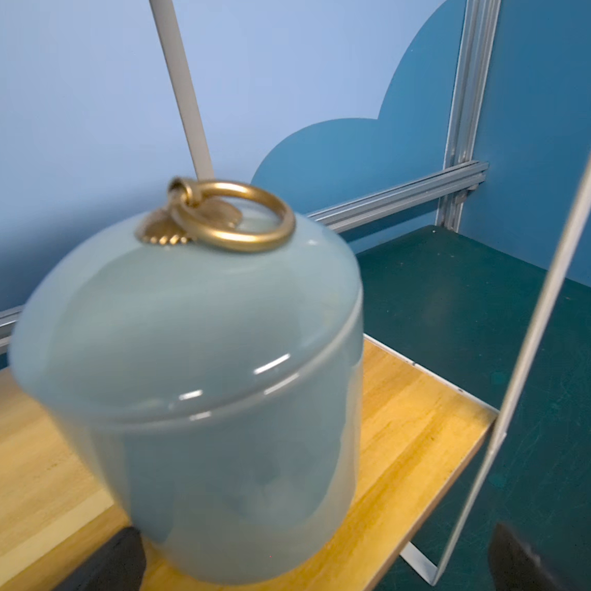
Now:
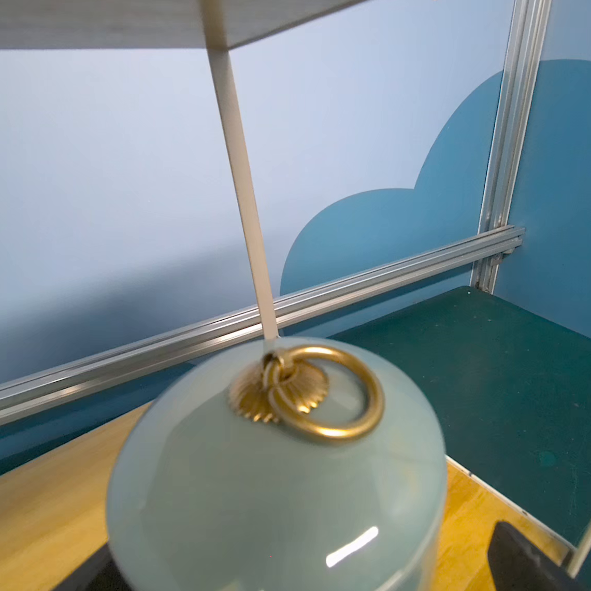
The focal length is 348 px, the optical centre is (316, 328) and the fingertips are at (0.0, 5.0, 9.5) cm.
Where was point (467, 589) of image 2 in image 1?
[403, 452]
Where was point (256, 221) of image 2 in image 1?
[202, 139]
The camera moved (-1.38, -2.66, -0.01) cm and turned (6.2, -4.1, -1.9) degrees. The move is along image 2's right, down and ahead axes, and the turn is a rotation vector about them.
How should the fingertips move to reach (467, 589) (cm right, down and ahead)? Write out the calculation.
Match in image 1: (403, 452)
Lens distortion: small, but non-square pixels can throw off triangulation
Estimated depth ≈ 12.3 cm
Right of the camera ≈ 5.4 cm
Down from the camera ≈ 8.6 cm
Offset = (right, down, depth) − fingertips = (5.4, 8.6, 12.3) − (0.0, 5.0, 9.5) = (5.4, 3.6, 2.8) cm
Between the fingers? no
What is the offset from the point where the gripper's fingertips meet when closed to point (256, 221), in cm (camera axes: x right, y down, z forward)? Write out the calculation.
Match in image 1: (202, 139)
Lens distortion: small, but non-square pixels can throw off triangulation
Estimated depth ≈ 20.6 cm
Right of the camera ≈ -3.6 cm
Down from the camera ≈ -5.9 cm
Offset = (right, down, depth) − fingertips = (-3.6, -5.9, 20.6) − (0.0, 5.0, 9.5) = (-3.6, -10.9, 11.1) cm
Between the fingers? no
